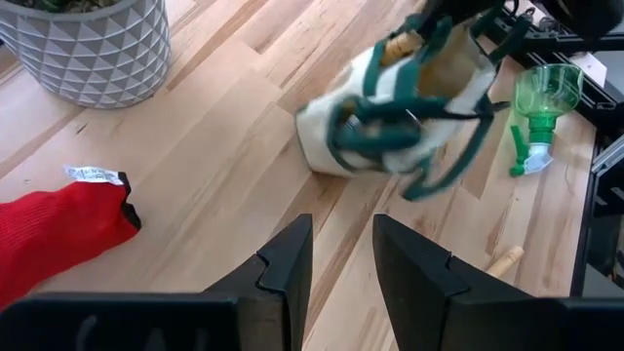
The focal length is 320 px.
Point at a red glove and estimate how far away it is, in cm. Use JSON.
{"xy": [58, 229], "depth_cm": 22.8}
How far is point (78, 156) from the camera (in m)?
0.296
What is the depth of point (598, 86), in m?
0.584
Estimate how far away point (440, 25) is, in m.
0.229
